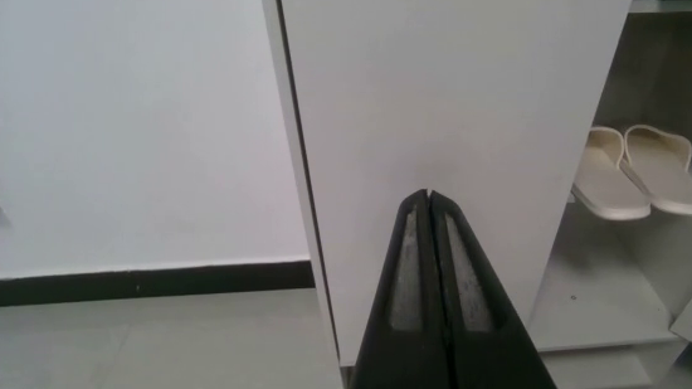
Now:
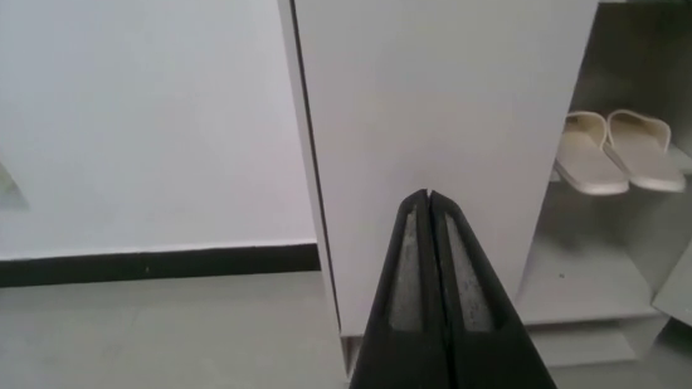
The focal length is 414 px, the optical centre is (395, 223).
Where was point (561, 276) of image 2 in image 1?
[573, 298]
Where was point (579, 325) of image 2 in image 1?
[591, 348]
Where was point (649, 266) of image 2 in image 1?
[667, 288]
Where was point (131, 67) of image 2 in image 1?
[115, 79]
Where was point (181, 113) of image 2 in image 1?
[170, 127]
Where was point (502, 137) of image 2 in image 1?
[515, 162]
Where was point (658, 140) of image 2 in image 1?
[679, 157]
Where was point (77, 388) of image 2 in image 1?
out of view
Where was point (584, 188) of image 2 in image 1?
[602, 212]
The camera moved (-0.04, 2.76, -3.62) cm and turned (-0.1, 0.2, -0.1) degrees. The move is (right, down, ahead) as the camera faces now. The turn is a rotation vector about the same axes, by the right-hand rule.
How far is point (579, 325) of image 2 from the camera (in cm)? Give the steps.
In image 1: (591, 348)
Lens distortion: small
Corrected for the turn = (591, 348) rotated by (0.1, -0.2, 0.1) degrees = (589, 347)
Shift in y = 347 − 325 = 22 px
Pixels from centre = 347 − 223 = 124 px
Depth = (focal length × move down − pixels from centre × move ahead) / shift = (414 × 2.76 − 124 × (-3.62)) / 22 = (1142.64 − (-448.88)) / 22 = 1591.52 / 22 = 72.3 cm
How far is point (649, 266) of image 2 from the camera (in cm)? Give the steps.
In image 1: (667, 288)
Lens distortion: small
Corrected for the turn = (667, 288) rotated by (0.1, -0.2, 0.1) degrees = (665, 288)
Shift in y = 288 − 266 = 22 px
Pixels from centre = 288 − 223 = 65 px
Depth = (focal length × move down − pixels from centre × move ahead) / shift = (414 × 2.76 − 65 × (-3.62)) / 22 = (1142.64 − (-235.3)) / 22 = 1377.94 / 22 = 62.6 cm
